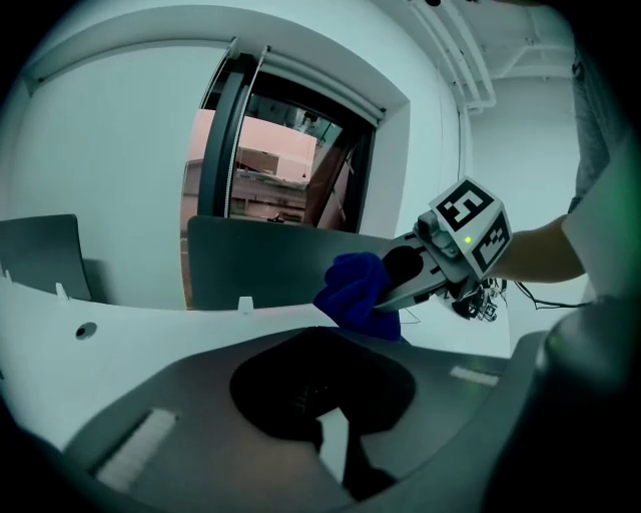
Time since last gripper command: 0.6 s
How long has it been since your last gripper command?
0.6 s
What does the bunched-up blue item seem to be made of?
Soft fabric
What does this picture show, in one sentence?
It shows a marker-covered gripper device with a blue cloth at its tip, over a white surface near a window in a white-walled room.
How far off is the point at <356, 296> from whoever took this picture? (in cm)
15.7 centimeters
Point <236, 327>: how much farther than point <434, 261>? (in cm)
18.1 centimeters
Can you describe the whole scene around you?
I'm looking through a wide-angle lens across a white surface in a pale-walled room, with a dark-framed window and dark grey panels beyond it. On the right, a person's arm reaches in by a gripper device that has black-and-white square markers on it. A bunched-up blue cloth is at the gripper's tip.
